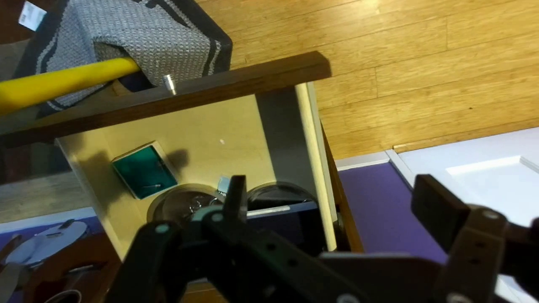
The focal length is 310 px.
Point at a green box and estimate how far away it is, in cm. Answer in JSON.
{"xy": [145, 171], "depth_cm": 45.3}
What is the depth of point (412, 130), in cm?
142.5
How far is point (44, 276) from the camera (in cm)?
89.1
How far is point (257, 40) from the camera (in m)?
1.318
